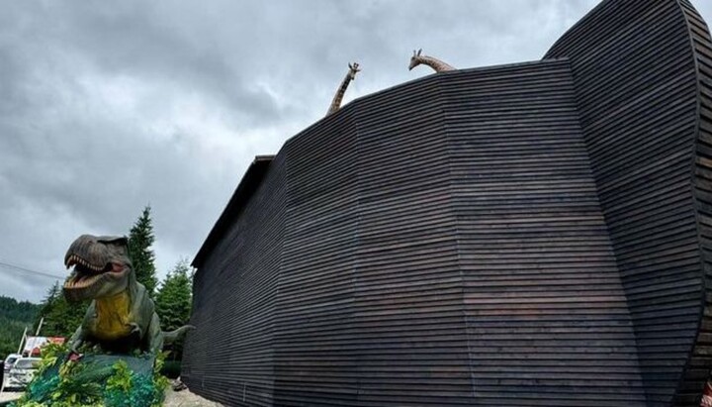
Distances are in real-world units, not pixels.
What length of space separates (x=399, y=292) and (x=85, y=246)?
490 centimetres

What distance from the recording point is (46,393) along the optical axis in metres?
3.65

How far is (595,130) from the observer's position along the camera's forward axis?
283 inches

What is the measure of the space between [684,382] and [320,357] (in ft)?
18.0

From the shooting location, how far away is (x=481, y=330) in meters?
6.39

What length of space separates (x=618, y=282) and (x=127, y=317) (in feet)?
21.6

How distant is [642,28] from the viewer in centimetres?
684

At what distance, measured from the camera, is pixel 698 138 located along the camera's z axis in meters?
5.67

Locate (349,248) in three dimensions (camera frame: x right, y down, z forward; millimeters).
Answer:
(-127, 877, 8305)

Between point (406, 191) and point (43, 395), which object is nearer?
point (43, 395)

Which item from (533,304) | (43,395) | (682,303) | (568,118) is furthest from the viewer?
(568,118)

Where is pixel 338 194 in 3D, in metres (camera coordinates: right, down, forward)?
(-0.37, -0.19, 9.01)

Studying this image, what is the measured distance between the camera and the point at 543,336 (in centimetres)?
617

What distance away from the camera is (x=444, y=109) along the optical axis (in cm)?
815

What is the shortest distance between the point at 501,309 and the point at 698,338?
92.6 inches

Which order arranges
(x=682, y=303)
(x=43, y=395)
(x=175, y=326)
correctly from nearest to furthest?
1. (x=43, y=395)
2. (x=682, y=303)
3. (x=175, y=326)

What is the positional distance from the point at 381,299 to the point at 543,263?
8.97 feet

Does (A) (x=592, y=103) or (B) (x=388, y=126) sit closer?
(A) (x=592, y=103)

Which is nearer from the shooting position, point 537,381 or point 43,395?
point 43,395

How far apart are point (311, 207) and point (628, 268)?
611cm

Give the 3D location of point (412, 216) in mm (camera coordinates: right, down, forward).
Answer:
(1039, 235, 7699)

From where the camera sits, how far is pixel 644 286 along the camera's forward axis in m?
5.96

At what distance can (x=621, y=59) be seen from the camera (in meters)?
7.04
